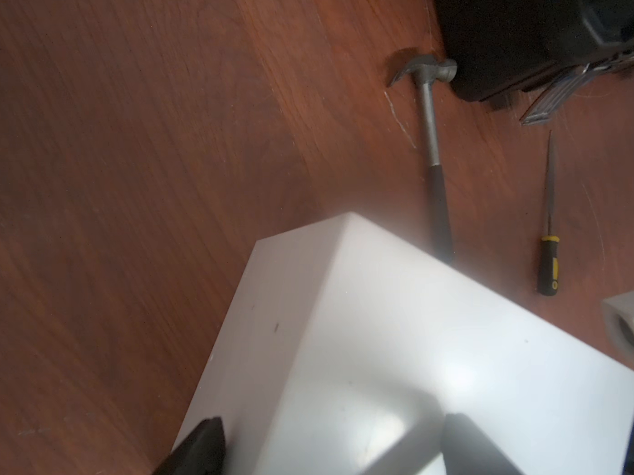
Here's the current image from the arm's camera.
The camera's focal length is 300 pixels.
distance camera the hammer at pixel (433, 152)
Approximately 26.7 cm
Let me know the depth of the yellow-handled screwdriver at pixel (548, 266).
Approximately 31.1 cm
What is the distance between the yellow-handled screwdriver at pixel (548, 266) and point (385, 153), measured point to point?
Approximately 22.1 cm
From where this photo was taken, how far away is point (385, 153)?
Approximately 25.5 cm
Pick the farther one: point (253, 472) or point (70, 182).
Point (70, 182)
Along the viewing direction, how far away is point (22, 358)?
Approximately 17.1 cm
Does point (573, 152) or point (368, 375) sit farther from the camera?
Point (573, 152)
